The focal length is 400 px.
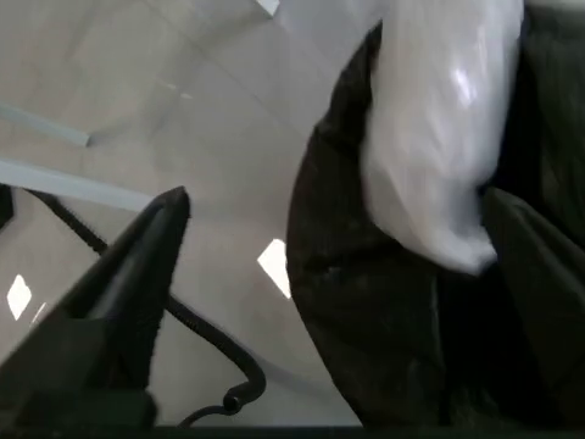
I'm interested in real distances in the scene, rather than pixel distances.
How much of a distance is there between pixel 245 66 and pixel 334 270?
0.51 meters

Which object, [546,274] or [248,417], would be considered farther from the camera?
[248,417]

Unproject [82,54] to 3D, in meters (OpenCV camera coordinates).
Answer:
(-0.493, -0.389, 0.940)

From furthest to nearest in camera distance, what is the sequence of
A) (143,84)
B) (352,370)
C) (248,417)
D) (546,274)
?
(143,84)
(248,417)
(352,370)
(546,274)

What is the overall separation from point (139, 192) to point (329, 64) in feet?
1.38

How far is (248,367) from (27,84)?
97.8cm

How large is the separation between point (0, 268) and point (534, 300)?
1.16m

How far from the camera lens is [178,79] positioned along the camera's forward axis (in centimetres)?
74.3

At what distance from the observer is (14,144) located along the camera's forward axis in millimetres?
1021

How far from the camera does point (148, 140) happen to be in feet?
2.49

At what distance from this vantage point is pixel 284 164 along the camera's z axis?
23.47 inches

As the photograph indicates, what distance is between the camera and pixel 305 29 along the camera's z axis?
0.61 meters

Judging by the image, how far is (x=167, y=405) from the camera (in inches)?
24.81

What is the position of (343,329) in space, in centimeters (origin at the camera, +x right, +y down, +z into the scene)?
(3.4, 7.2, 25.8)

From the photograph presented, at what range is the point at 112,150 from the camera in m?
0.81

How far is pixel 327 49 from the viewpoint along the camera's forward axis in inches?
23.12

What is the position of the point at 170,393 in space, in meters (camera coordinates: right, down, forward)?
(-0.194, 0.276, 0.634)

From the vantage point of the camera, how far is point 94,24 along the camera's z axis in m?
0.94

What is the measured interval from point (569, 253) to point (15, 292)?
1.10 m

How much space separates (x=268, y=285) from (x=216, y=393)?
0.593ft

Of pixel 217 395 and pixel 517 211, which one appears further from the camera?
pixel 217 395

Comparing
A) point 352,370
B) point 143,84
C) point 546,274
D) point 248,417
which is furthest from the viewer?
point 143,84
